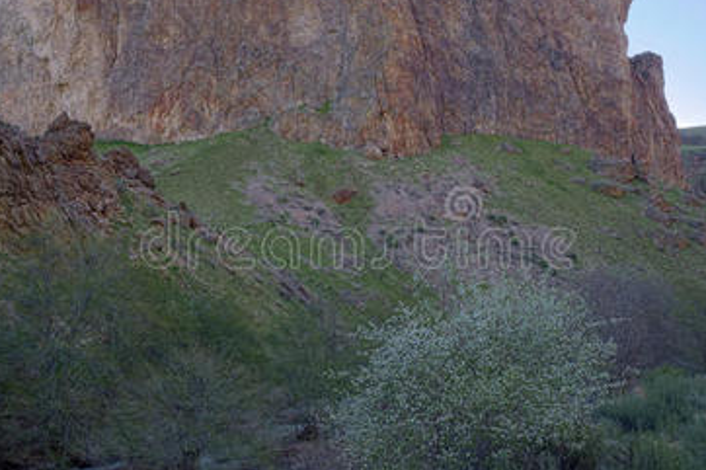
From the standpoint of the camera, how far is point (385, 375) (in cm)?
1097

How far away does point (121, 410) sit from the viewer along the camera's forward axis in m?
14.5

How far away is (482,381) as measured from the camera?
1015cm

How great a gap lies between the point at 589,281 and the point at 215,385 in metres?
21.4

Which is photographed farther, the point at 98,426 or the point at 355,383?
the point at 98,426

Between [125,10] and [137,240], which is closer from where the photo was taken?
[137,240]

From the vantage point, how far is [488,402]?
9893 mm

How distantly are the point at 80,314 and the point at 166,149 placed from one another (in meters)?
46.2

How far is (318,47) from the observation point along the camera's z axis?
63214mm

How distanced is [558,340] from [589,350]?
0.53m

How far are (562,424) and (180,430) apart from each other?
25.7 ft

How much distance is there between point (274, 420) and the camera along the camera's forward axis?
17.8 meters

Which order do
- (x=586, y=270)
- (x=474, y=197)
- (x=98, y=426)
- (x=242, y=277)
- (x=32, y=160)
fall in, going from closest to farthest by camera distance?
(x=98, y=426) < (x=32, y=160) < (x=242, y=277) < (x=586, y=270) < (x=474, y=197)

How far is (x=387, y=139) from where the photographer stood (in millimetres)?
57337

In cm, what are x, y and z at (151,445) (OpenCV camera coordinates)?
(-405, 423, 1437)

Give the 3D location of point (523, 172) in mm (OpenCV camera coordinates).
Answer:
(13991, -5111, 57583)

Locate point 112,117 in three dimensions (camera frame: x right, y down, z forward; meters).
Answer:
(-21.80, -10.62, 64.58)

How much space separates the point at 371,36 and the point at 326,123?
9823 millimetres

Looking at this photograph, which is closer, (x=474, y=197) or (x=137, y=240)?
(x=137, y=240)

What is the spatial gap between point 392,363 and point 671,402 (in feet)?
24.0

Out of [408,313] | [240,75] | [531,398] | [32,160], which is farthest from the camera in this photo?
[240,75]

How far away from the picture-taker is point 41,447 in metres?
15.1

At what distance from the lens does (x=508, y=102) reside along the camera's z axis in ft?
220
